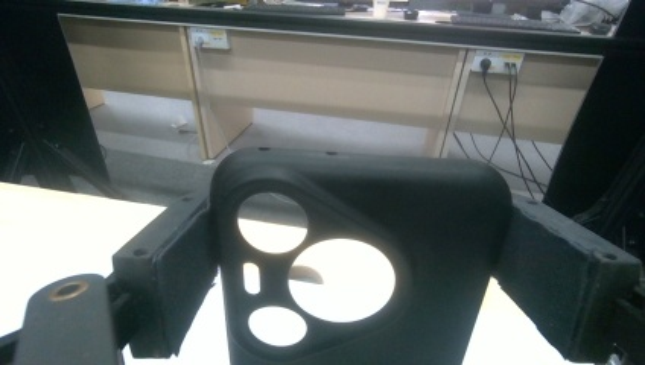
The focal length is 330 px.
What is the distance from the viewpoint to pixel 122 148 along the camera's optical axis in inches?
75.11

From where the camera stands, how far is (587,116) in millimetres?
967

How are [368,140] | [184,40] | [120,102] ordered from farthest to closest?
[120,102], [368,140], [184,40]

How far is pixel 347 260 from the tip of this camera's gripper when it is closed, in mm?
259

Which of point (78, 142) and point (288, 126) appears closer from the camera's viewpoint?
point (78, 142)

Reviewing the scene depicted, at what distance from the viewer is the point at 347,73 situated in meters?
1.443

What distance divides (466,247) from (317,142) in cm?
199.3

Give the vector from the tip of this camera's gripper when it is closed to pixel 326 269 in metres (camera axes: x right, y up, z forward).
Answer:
(-0.005, -0.084, 0.232)

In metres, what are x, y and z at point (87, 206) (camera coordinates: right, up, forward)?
(-0.309, -0.031, 0.431)

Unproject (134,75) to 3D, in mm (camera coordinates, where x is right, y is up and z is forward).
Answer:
(-921, 528, 1612)

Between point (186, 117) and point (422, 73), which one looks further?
point (186, 117)

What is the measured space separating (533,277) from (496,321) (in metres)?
0.255

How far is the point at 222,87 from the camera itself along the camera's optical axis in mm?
1575

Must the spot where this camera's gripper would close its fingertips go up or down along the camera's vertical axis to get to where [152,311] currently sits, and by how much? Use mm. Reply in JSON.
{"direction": "down", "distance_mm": 19}

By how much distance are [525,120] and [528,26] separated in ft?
1.181

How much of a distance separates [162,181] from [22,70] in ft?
2.193

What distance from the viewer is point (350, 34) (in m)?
0.953

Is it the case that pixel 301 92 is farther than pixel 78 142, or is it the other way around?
pixel 301 92

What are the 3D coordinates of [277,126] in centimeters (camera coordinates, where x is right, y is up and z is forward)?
(-29.9, 37.3, 221.3)

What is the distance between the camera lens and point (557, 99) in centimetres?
129.1

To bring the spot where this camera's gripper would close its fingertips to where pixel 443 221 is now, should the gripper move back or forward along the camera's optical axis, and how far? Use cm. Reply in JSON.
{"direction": "back", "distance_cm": 3.3}

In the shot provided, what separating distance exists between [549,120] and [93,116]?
2.671 meters

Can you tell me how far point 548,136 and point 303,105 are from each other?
3.501 feet

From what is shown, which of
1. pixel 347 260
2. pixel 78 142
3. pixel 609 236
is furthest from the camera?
pixel 78 142

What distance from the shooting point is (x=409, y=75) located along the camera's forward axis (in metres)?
1.391

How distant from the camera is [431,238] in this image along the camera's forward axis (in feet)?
0.266

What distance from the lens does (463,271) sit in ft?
0.278
